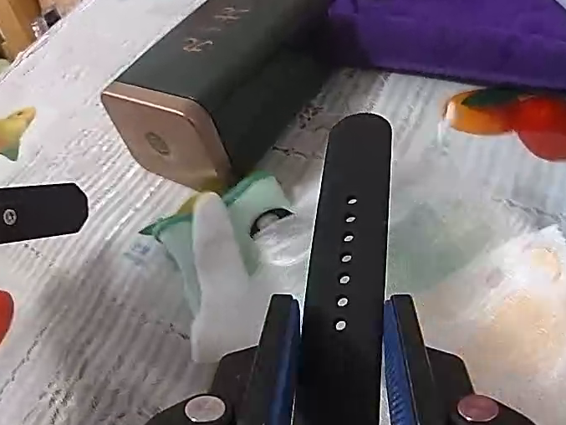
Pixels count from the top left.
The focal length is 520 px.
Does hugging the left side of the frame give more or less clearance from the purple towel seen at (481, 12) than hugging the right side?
more
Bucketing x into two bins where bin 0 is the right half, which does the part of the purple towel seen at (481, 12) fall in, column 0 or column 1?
column 0
